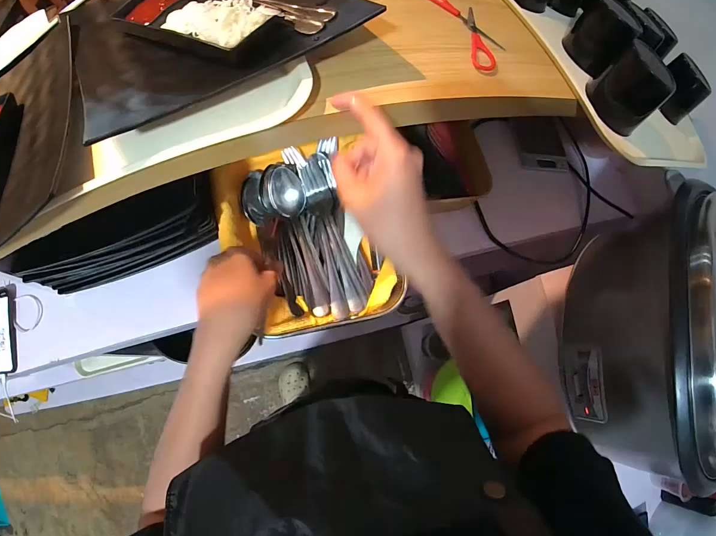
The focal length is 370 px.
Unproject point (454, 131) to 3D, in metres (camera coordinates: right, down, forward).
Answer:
(0.149, -0.204, 0.506)

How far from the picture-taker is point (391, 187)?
26.2 cm

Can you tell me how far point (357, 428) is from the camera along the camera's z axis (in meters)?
0.242

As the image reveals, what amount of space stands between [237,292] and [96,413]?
1.399 meters

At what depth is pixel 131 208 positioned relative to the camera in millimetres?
456

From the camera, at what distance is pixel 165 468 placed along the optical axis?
268 millimetres

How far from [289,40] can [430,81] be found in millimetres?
126

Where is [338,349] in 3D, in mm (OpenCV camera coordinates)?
(-69, 297, 1317)

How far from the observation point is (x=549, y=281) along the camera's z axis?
1.618ft

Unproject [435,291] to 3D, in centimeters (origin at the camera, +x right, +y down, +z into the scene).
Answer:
(6.1, 1.7, 28.0)

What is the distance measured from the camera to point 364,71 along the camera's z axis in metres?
0.296

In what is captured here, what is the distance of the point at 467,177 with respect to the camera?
1.631 feet

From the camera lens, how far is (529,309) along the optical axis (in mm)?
539

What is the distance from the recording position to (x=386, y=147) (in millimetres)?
259
